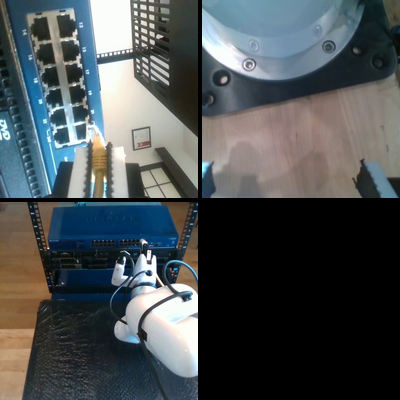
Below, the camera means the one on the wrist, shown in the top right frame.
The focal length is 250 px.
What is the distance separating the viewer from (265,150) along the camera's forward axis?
17.1 cm

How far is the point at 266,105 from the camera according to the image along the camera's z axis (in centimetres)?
17.5

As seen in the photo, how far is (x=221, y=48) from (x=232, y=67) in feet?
0.05

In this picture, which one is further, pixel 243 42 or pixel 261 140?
pixel 261 140

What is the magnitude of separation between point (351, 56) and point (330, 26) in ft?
0.15

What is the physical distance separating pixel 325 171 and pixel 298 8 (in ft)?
0.38

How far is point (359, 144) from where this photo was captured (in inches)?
6.73

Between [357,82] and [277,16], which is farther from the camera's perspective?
[357,82]

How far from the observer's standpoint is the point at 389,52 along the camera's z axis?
17.0 centimetres

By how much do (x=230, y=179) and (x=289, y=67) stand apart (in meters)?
0.09

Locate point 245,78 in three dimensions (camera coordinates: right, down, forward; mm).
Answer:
(-37, -13, 164)

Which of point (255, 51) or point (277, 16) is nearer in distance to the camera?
point (277, 16)

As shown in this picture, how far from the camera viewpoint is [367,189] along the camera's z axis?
0.380 ft

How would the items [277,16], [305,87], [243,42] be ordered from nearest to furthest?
[277,16], [243,42], [305,87]

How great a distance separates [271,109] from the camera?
6.86 inches

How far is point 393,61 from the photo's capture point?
16.9 cm

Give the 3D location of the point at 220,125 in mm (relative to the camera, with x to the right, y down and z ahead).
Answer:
(-56, 18, 173)

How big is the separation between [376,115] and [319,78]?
4.7 centimetres

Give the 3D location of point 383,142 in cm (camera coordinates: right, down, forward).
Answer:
(5.5, 2.9, 17.1)

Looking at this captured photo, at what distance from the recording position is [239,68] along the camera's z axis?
16.0 centimetres

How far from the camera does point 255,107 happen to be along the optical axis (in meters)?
0.17

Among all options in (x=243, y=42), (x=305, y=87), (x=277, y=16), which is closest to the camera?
(x=277, y=16)

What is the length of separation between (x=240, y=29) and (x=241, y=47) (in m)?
0.03
